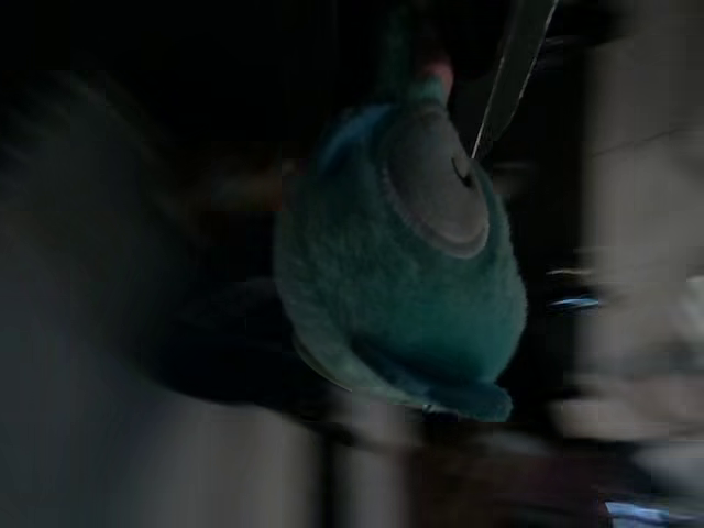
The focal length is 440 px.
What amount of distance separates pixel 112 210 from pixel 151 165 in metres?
0.131

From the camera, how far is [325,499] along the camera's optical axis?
93.4 cm

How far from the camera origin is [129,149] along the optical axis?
34.22 inches

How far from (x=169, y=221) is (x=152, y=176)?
101 mm

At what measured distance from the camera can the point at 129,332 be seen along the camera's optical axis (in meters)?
0.811

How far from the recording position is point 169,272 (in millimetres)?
864

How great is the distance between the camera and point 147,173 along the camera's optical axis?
0.885 metres

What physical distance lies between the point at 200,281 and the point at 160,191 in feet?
0.662

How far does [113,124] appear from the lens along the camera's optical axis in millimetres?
861

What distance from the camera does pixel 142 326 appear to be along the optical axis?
82.4 centimetres

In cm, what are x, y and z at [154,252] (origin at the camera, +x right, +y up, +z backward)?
(-39.0, 3.8, -85.4)

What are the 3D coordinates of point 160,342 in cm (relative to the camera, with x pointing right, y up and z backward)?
(-37.0, -13.7, -83.4)

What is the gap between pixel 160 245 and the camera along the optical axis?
2.829 feet

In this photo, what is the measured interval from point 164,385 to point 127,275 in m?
0.221

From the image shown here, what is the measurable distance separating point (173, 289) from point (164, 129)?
1.197 feet

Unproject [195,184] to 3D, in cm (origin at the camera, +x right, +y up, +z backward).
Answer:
(-32.9, 18.3, -90.8)

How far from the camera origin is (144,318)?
82.8cm
